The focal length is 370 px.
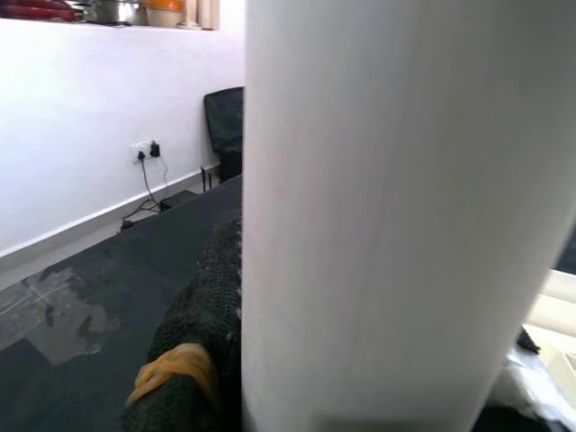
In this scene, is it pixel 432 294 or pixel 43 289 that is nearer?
pixel 432 294

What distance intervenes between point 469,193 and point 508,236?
0.013 meters

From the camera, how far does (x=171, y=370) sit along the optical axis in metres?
0.067

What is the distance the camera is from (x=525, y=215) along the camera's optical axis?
2.55 inches

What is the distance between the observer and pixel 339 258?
6.7cm

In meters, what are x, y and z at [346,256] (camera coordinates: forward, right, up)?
(0.067, 0.011, -0.008)

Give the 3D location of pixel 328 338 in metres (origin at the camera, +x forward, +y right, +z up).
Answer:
(0.074, 0.008, -0.026)

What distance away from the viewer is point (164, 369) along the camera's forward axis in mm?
67

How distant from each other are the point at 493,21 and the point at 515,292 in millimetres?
50

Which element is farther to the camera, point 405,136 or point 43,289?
point 43,289

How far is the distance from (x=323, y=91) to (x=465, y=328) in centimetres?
5.4

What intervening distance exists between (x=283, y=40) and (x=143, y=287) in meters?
0.328

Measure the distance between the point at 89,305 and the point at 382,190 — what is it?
1.088 ft

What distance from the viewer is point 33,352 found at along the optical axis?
274 millimetres

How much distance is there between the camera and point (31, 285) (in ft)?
1.092

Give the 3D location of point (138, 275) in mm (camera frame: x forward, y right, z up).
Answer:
(359, -148, -63)

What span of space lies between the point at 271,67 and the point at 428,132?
3.0 cm

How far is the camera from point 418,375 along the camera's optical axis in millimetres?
75

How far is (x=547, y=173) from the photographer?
0.063m

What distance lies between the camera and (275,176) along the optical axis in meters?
0.070
